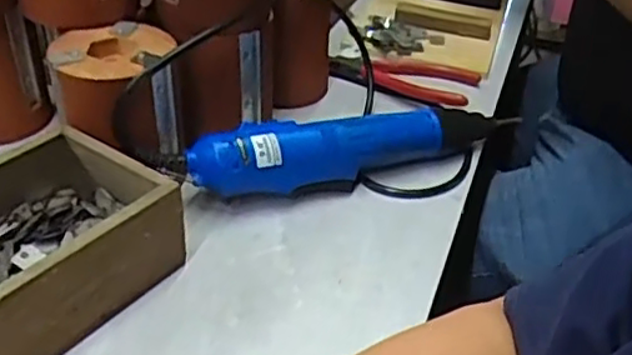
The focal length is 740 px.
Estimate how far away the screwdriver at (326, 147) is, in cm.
54.2
